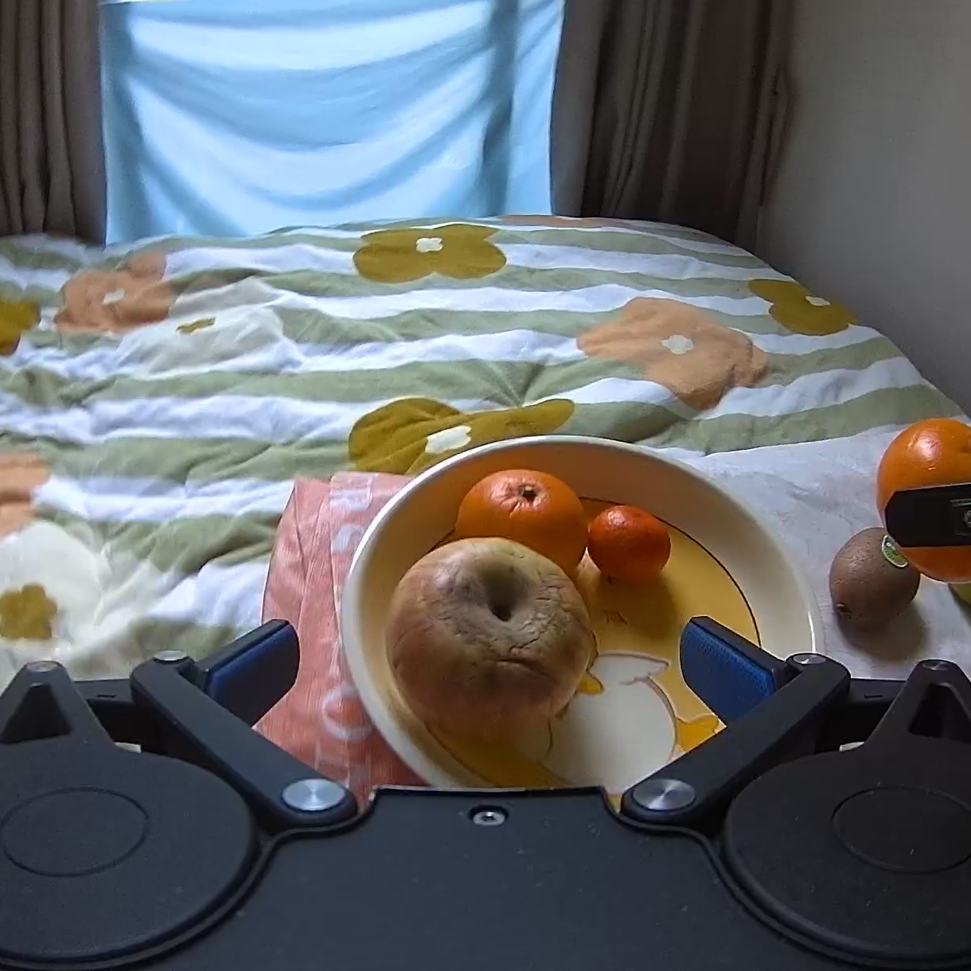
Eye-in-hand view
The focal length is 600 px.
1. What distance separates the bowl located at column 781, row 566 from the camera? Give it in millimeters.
246 millimeters
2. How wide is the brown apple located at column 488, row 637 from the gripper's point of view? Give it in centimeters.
6.8 centimeters
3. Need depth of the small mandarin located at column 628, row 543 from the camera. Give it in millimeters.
253 millimeters
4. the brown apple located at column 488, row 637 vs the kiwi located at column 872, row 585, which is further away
the kiwi
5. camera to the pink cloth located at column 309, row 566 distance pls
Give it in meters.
0.262 meters
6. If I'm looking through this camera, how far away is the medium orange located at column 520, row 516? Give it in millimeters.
241 millimeters
